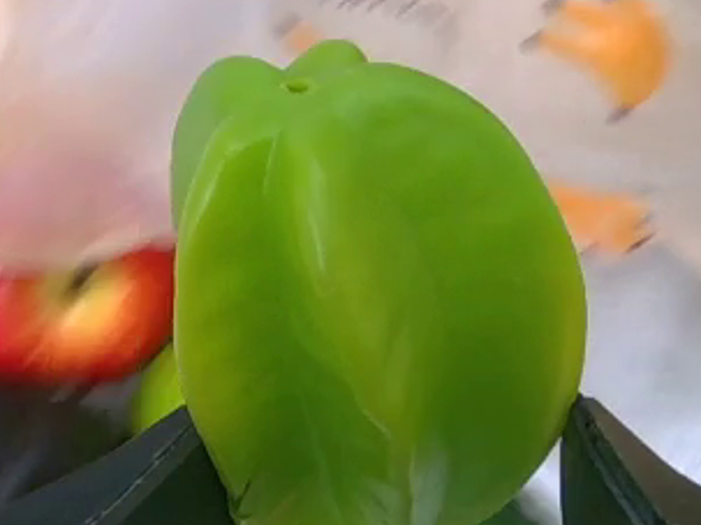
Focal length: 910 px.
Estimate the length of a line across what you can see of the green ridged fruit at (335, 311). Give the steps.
Actual size ~ 5.5 cm
Edges: (176, 314), (583, 307)
Size in pixels = sqrt((583 - 176)**2 + (314 - 307)**2) = 407 px
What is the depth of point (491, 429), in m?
0.126
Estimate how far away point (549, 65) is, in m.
0.377
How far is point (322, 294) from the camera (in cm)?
10.7
